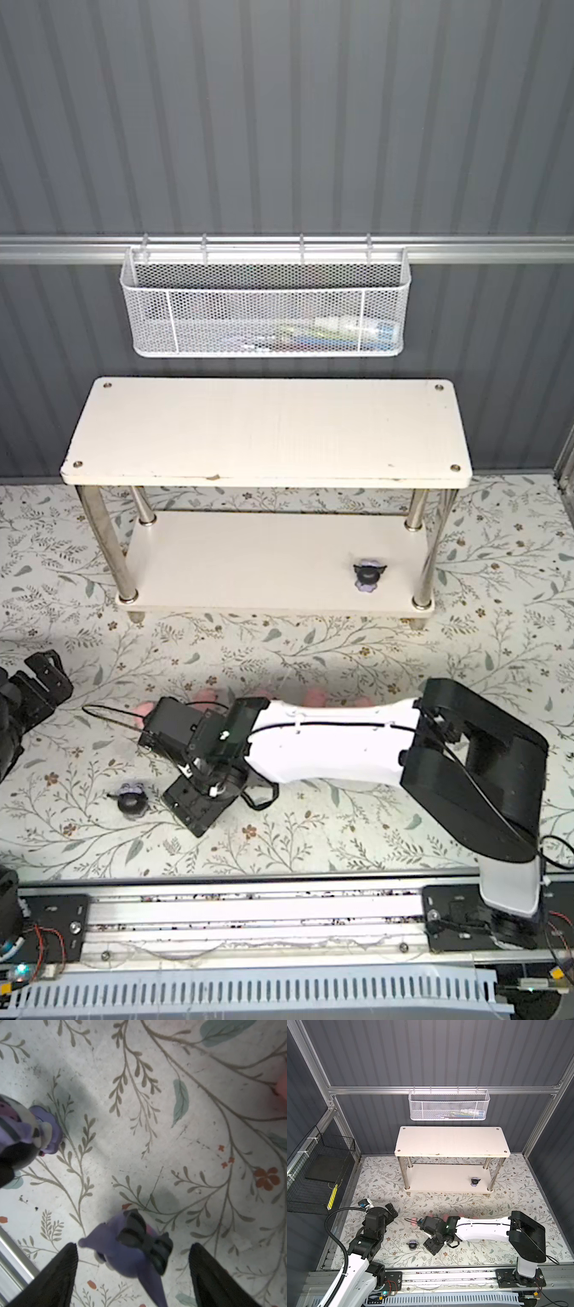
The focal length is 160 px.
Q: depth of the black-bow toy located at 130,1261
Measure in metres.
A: 0.082 m
